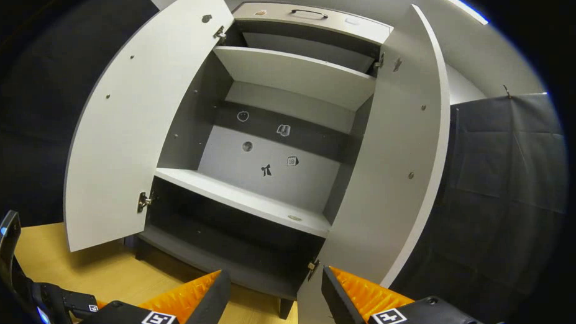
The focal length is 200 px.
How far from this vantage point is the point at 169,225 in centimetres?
52.8

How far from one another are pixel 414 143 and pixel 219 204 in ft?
2.126

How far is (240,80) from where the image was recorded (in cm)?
70.6

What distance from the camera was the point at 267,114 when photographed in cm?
69.6

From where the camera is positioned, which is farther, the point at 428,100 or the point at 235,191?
the point at 235,191

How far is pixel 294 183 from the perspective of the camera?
2.192 ft

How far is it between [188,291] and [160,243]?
0.462m

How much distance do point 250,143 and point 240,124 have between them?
93mm

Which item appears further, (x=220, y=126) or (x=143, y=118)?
(x=220, y=126)

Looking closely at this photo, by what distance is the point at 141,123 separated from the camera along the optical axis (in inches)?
13.21

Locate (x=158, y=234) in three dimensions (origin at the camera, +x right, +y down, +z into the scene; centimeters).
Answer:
(-37.8, 23.0, 45.1)

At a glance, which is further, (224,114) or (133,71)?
(224,114)

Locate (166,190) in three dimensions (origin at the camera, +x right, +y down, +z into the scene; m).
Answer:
(-0.363, 0.090, 0.507)

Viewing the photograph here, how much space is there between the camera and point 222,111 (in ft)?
2.309

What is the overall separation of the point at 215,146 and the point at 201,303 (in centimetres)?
67.1

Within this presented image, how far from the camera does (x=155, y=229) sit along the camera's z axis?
463mm

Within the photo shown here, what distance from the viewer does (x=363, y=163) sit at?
0.386m
